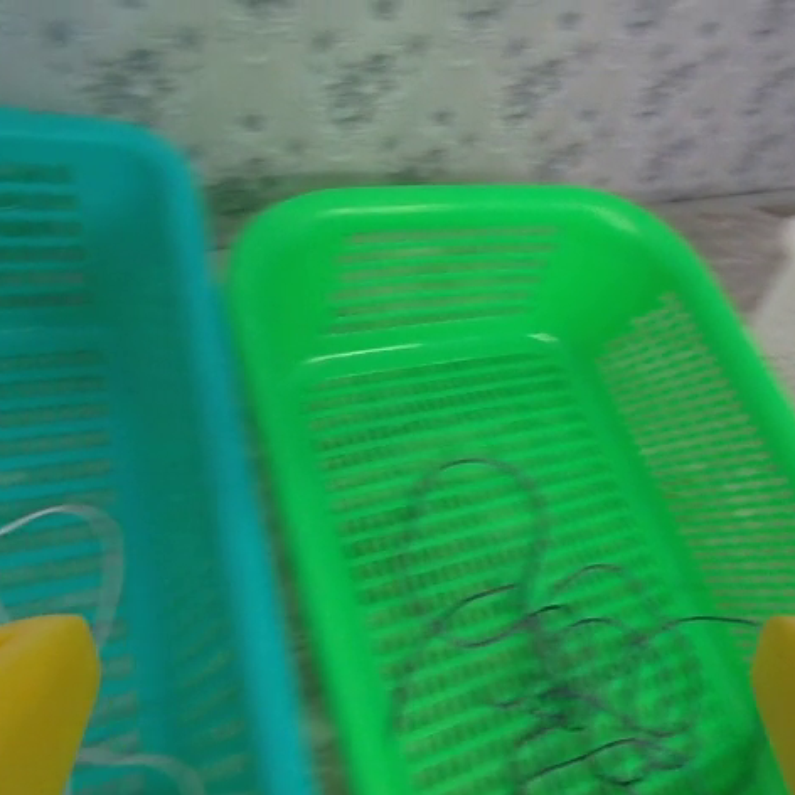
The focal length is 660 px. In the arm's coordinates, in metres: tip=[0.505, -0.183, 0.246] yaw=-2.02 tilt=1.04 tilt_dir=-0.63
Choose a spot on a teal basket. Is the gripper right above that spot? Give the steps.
Teal basket: pixel (48, 366)
Spot straight below the gripper: (303, 736)
Error right in the picture ~ -0.129 m
Error up in the picture ~ 0.166 m
Picture right, in the arm's axes = (cos(yaw), sin(yaw)) = (cos(-2.02), sin(-2.02)) = (-0.434, -0.901)
Picture up, in the arm's axes = (-sin(yaw), cos(yaw)) = (0.901, -0.434)
Move = error right * picture right + error up * picture up = -0.129 * (-0.434, -0.901) + 0.166 * (0.901, -0.434) = (0.206, 0.044) m
Target = tip + move = (0.505, -0.183) + (0.206, 0.044) = (0.711, -0.139) m
Length of the move = sqrt(0.206**2 + 0.044**2) = 0.211 m
Lined up (within 0.02 m)? 0.211 >= 0.02, so no
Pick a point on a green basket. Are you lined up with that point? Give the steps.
Green basket: pixel (546, 467)
Spot straight below the gripper: (303, 736)
Error right in the picture ~ 0.140 m
Error up in the picture ~ 0.155 m
Picture right, in the arm's axes = (cos(yaw), sin(yaw)) = (cos(-2.02), sin(-2.02)) = (-0.434, -0.901)
Picture up, in the arm's axes = (-sin(yaw), cos(yaw)) = (0.901, -0.434)
Move = error right * picture right + error up * picture up = 0.140 * (-0.434, -0.901) + 0.155 * (0.901, -0.434) = (0.079, -0.193) m
Target = tip + move = (0.505, -0.183) + (0.079, -0.193) = (0.584, -0.376) m
Length of the move = sqrt(0.079**2 + (-0.193)**2) = 0.209 m
Lined up (within 0.02 m)? 0.209 >= 0.02, so no
